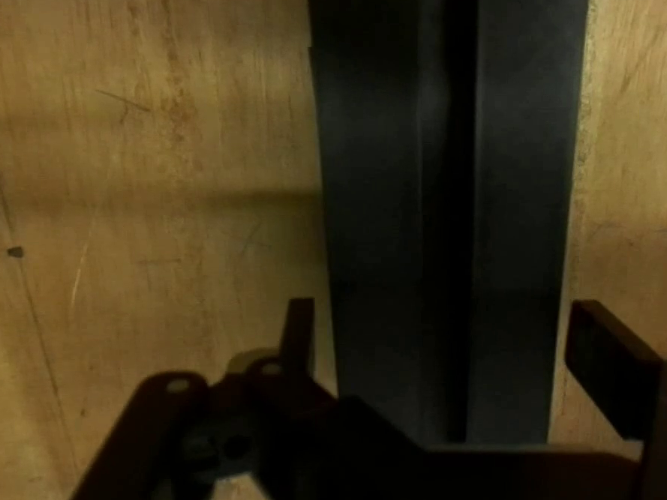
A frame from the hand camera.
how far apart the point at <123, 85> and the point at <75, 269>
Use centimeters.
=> 7.7 cm
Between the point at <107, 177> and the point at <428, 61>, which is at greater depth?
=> The point at <107, 177>
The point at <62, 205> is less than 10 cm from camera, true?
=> Nope
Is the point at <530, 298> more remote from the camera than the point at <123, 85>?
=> Nope
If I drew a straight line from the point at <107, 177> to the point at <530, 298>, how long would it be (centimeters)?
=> 15.7 cm
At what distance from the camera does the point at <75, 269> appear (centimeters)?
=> 22.3 cm
